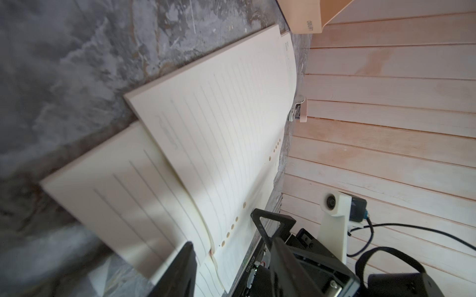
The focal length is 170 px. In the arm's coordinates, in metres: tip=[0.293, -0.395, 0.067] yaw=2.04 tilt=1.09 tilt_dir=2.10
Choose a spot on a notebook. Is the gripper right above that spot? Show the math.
Notebook: pixel (172, 185)
Where the gripper would land: (183, 221)
Error right in the image ≈ -0.002 m
Error up in the image ≈ 0.028 m
Image right, in the arm's axes = (cos(yaw), sin(yaw)) = (cos(2.04), sin(2.04)) = (-0.452, 0.892)
Image up, in the arm's axes = (-sin(yaw), cos(yaw)) = (-0.892, -0.452)
Move = error right × image right + error up × image up = -0.002 × (-0.452, 0.892) + 0.028 × (-0.892, -0.452) = (-0.024, -0.014) m
New position = tip + move = (0.293, -0.395) + (-0.024, -0.014) = (0.269, -0.409) m
Length of the move = √((-0.024)² + (-0.014)²) = 0.028 m
Lined up (within 0.02 m)? 0.028 ≥ 0.02, so no
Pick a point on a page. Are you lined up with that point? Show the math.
Page: pixel (121, 190)
Where the gripper would land: (183, 221)
Error right in the image ≈ -0.027 m
Error up in the image ≈ 0.038 m
Image right, in the arm's axes = (cos(yaw), sin(yaw)) = (cos(2.04), sin(2.04)) = (-0.452, 0.892)
Image up, in the arm's axes = (-sin(yaw), cos(yaw)) = (-0.892, -0.452)
Move = error right × image right + error up × image up = -0.027 × (-0.452, 0.892) + 0.038 × (-0.892, -0.452) = (-0.022, -0.041) m
New position = tip + move = (0.293, -0.395) + (-0.022, -0.041) = (0.271, -0.436) m
Length of the move = √((-0.022)² + (-0.041)²) = 0.047 m
Lined up (within 0.02 m)? 0.047 ≥ 0.02, so no
